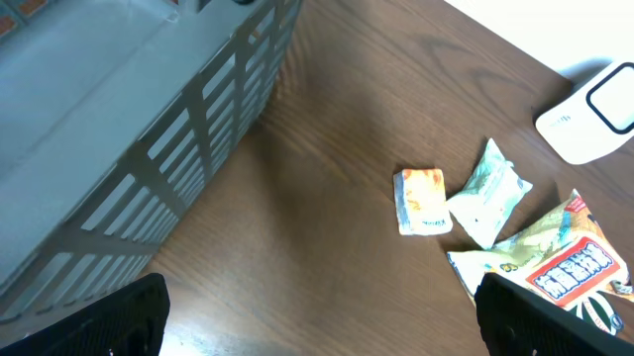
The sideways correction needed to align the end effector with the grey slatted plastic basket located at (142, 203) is 3.4 inches to the left.
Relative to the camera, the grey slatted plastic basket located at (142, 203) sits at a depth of 6.1 inches.
